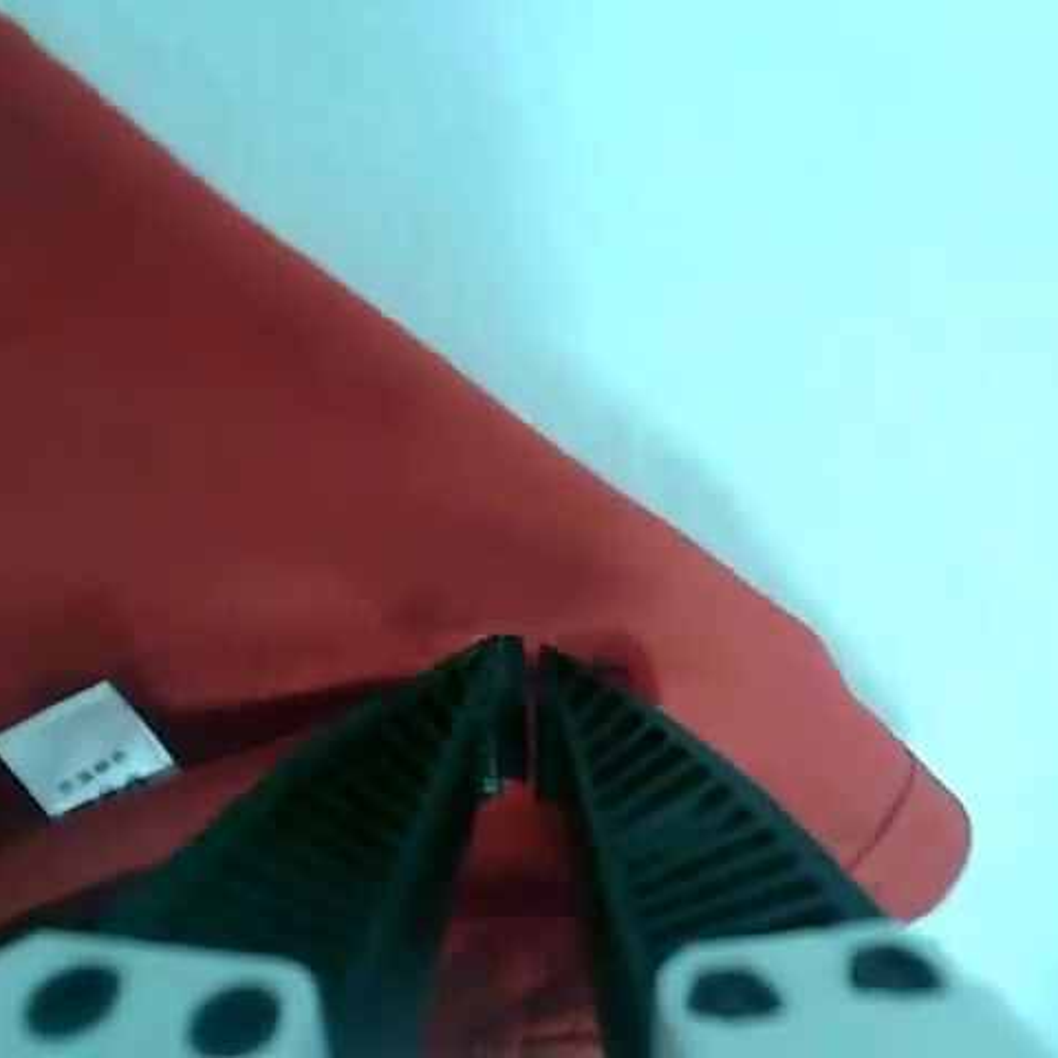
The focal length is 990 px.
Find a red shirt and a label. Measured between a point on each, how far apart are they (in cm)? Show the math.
Red shirt: at (184, 441), depth ≈ 13.1 cm
Label: at (80, 748), depth ≈ 13.4 cm
Difference in the image plane ≈ 4.3 cm
Depth difference = 13.4 - 13.1 = 0.3 cm
Distance = √(difference in the image plane² + depth difference²) = √(4.3² + 0.3²) = 4.3 cm
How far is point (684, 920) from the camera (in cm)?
8.5
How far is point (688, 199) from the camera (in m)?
0.139
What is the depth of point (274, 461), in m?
0.133
